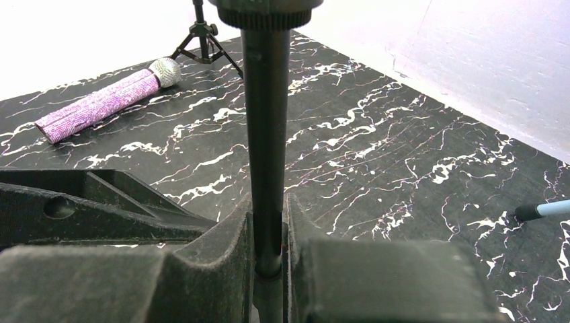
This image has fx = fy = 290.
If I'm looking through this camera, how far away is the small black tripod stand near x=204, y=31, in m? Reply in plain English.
From the lens, the small black tripod stand near x=204, y=31 is about 0.543 meters away.
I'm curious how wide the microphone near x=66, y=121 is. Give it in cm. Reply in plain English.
The width across the microphone near x=66, y=121 works out to 4.2 centimeters.
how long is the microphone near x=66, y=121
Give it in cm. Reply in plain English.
The overall length of the microphone near x=66, y=121 works out to 23.4 centimeters.
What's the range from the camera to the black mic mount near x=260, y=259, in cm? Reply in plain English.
Seen from the camera, the black mic mount near x=260, y=259 lies at a depth of 12.0 centimeters.
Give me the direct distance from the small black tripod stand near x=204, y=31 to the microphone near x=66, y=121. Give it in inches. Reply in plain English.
The microphone near x=66, y=121 lies at a distance from the small black tripod stand near x=204, y=31 of about 11.0 inches.
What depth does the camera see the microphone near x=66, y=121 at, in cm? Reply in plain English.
From the lens, the microphone near x=66, y=121 is about 41.4 centimeters away.
